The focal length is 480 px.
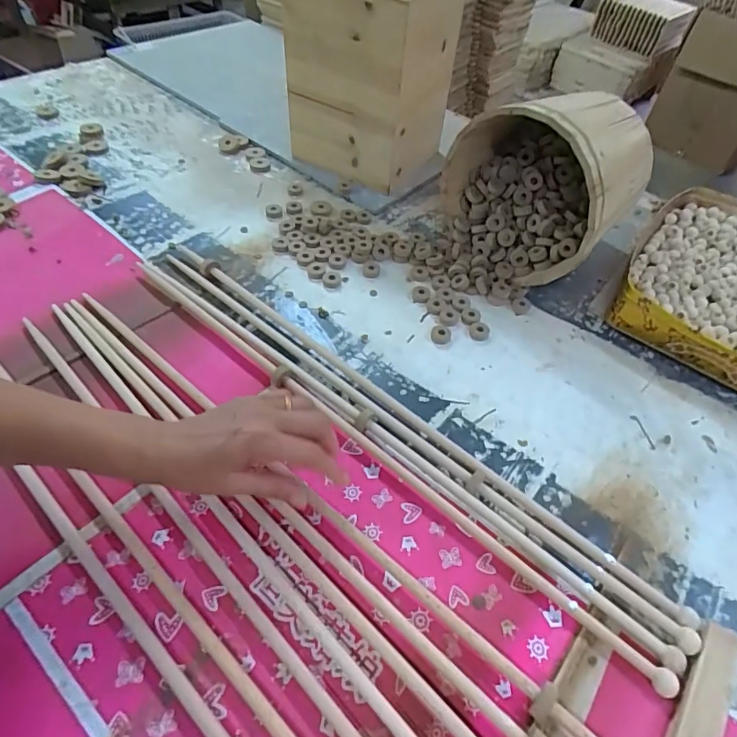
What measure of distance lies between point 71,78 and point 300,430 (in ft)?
3.324

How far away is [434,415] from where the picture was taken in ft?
1.744

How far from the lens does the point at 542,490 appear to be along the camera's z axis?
479 millimetres

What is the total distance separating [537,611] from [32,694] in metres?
0.378

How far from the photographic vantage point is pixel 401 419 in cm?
51.5

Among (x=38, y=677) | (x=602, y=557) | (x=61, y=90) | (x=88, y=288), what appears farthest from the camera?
(x=61, y=90)

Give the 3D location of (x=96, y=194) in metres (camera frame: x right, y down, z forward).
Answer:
(-0.411, -0.267, 0.746)

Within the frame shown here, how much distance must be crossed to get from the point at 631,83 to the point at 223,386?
2243 millimetres

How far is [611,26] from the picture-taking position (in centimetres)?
193.0

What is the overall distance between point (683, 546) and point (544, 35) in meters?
2.279

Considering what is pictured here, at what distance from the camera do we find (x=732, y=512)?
46.6cm

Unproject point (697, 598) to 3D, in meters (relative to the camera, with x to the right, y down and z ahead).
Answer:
(0.291, 0.202, 0.419)

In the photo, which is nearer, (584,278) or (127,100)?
(584,278)

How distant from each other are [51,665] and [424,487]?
31.3cm

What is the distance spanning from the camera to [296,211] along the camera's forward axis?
0.740 m

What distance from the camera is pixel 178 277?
64.0 centimetres

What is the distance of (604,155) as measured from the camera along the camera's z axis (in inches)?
20.75

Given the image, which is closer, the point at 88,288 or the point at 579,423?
the point at 579,423

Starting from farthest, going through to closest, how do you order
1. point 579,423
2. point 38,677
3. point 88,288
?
point 88,288
point 579,423
point 38,677

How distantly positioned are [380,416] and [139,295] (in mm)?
347

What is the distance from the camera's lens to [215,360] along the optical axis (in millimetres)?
554

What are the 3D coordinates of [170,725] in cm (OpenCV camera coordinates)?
(-13.4, 24.4, 36.5)
